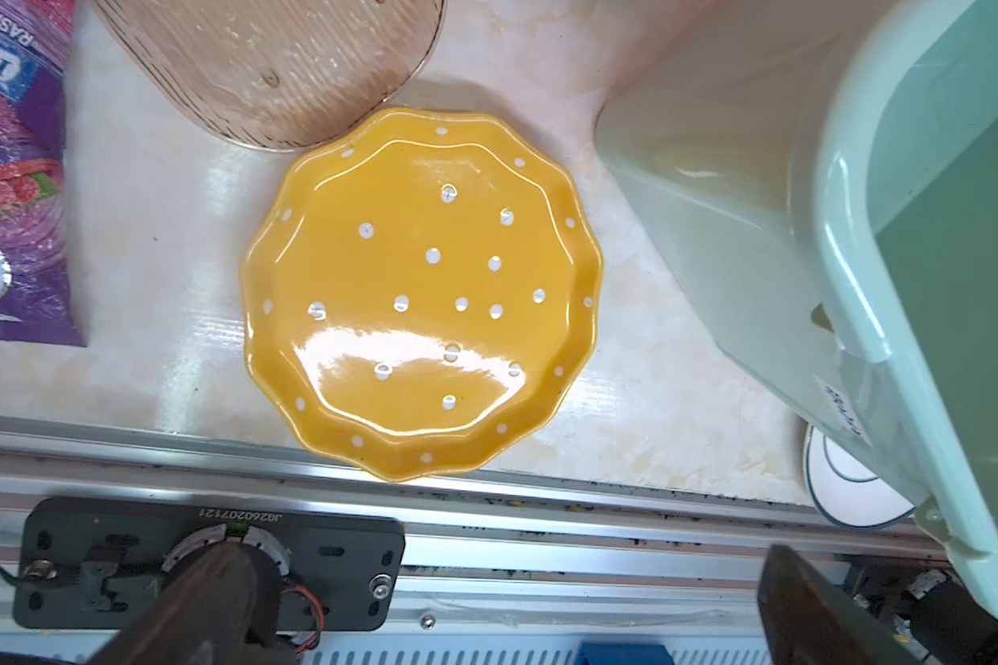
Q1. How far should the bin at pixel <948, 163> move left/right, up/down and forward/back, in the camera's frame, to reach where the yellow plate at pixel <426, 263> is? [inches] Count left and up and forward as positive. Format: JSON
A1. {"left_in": 14.3, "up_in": -2.6, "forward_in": -3.3}

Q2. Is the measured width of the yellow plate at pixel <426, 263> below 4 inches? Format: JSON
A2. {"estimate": false}

